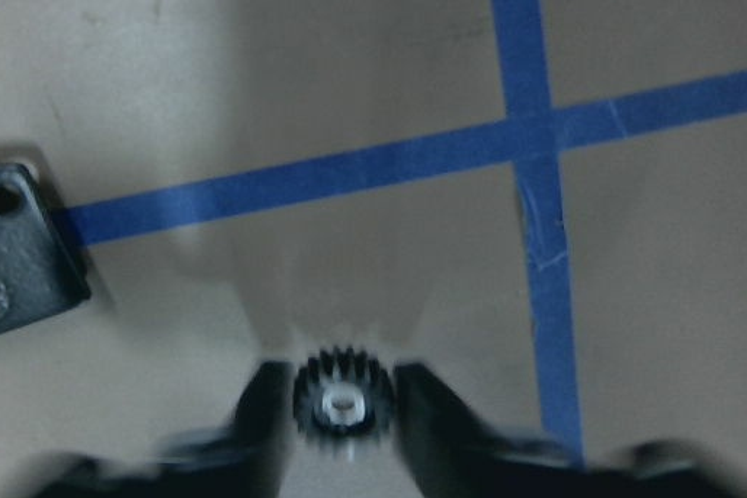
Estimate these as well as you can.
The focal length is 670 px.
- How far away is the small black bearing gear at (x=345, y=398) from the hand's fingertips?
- approx 1.2 centimetres
